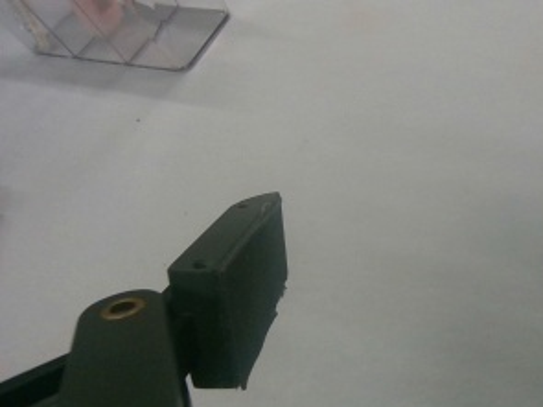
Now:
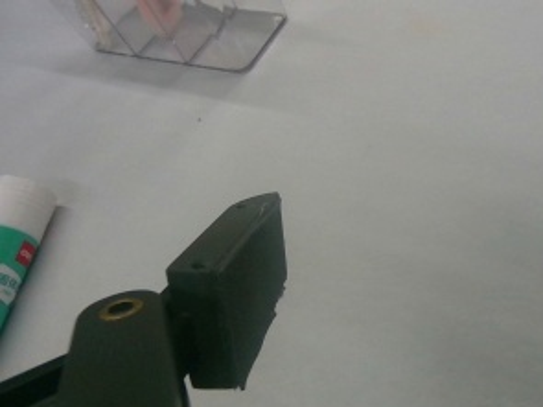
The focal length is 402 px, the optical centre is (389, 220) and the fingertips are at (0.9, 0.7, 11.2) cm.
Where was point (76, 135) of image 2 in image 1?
[11, 140]
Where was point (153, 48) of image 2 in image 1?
[93, 50]
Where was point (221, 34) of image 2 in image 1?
[161, 33]
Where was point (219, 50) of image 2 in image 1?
[160, 49]
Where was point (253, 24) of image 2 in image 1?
[194, 22]
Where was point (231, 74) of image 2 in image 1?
[171, 73]
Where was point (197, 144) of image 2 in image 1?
[136, 145]
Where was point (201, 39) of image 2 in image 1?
[141, 39]
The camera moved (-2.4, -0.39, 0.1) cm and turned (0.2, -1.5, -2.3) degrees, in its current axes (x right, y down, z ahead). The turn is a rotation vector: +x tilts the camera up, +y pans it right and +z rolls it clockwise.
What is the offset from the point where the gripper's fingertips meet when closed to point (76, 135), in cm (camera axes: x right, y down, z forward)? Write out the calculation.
In image 1: (11, 140)
Lens distortion: small
Corrected for the turn = (11, 140) rotated by (-0.2, 1.5, 2.3) degrees = (34, 129)
Disparity in x = 34 − 76 = -42 px
Pixels from centre = 34 − 389 = -355 px
Depth = (focal length × move right − pixels from centre × move ahead) ÷ disparity = (402 × (-2.4) − (-355) × 0.1) ÷ (-42) = (-964.8 − (-35.5)) ÷ (-42) = -929.3 ÷ (-42) = 22.1 cm
Right of the camera ≈ -17.4 cm
Down from the camera ≈ -4.8 cm
From the fingertips = (right, down, depth) − fingertips = (-17.4, -4.8, 22.1) − (0.9, 0.7, 11.2) = (-18.3, -5.5, 10.9) cm
Is that point where the fingertips would close? no
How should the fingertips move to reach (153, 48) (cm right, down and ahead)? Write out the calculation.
In image 1: (93, 50)
Lens distortion: small
Corrected for the turn = (93, 50) rotated by (-0.2, 1.5, 2.3) degrees = (116, 43)
Disparity in x = 116 − 153 = -37 px
Pixels from centre = 116 − 389 = -273 px
Depth = (focal length × move right − pixels from centre × move ahead) ÷ disparity = (402 × (-2.4) − (-273) × 0.1) ÷ (-37) = (-964.8 − (-27.3)) ÷ (-37) = -937.5 ÷ (-37) = 25.3 cm
Right of the camera ≈ -15.0 cm
Down from the camera ≈ -11.0 cm
From the fingertips = (right, down, depth) − fingertips = (-15.0, -11.0, 25.3) − (0.9, 0.7, 11.2) = (-15.9, -11.7, 14.1) cm
Is that point where the fingertips would close? no
